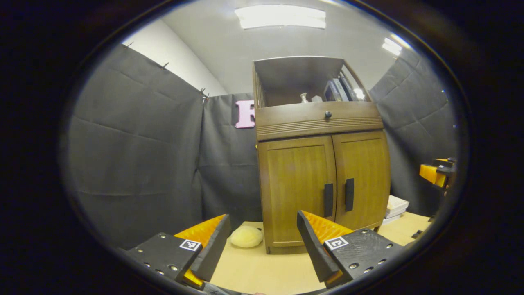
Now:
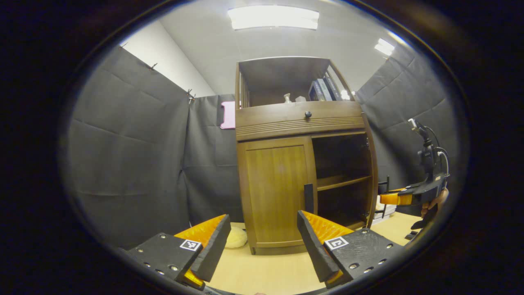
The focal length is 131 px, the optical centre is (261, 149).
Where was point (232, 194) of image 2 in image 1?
[247, 194]
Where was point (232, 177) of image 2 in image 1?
[247, 177]
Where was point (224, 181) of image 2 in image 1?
[238, 181]
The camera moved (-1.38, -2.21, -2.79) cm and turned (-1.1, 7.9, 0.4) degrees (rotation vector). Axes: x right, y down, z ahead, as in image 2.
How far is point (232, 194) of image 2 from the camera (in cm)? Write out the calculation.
In image 1: (247, 194)
Lens distortion: too large to triangulate
Depth ≈ 96.7 cm
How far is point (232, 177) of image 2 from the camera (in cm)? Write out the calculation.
In image 1: (247, 177)
Lens distortion: small
Without the rotation = (247, 177) rotated by (1.1, -7.9, -0.4) degrees = (229, 175)
Shift in x = 229 - 232 = -3 px, too small to triangulate
Depth ≈ 98.1 cm
